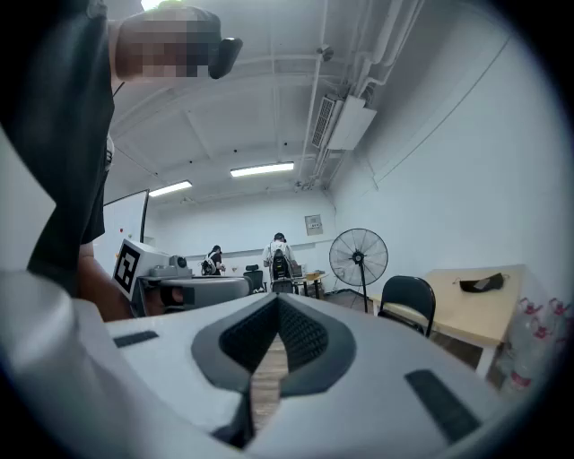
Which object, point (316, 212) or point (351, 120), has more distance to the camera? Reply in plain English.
From the camera's viewpoint, the farther of point (316, 212) and point (351, 120) is point (316, 212).
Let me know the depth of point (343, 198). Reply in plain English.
The camera is separated from point (343, 198) by 3.33m.
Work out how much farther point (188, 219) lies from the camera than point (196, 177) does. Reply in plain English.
Subtracting the depth of point (196, 177) from that of point (188, 219) gives 0.78m.
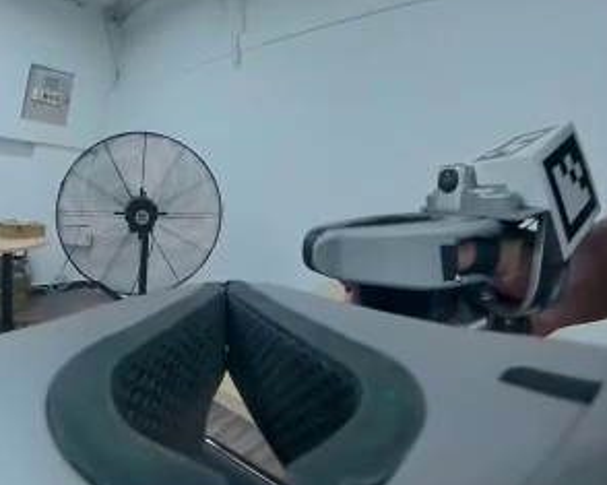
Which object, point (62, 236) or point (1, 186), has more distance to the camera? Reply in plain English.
From the camera's viewpoint, the farther of point (62, 236) and point (1, 186) is point (1, 186).
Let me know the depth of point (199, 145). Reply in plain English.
The camera is separated from point (199, 145) by 2.16m.
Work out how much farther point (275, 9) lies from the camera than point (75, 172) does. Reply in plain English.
Subtracting the depth of point (75, 172) from that of point (275, 9) gives 0.55m.
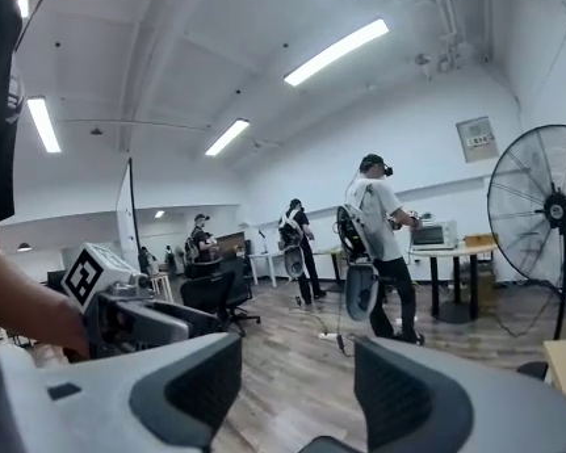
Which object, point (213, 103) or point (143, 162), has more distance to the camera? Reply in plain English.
From the camera's viewpoint, the farther of point (213, 103) and point (143, 162) is point (143, 162).
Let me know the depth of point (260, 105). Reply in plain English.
The camera is separated from point (260, 105) by 3.27m.
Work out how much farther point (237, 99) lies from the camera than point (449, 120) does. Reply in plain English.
Subtracting the depth of point (449, 120) from that of point (237, 99) gives 0.97m.
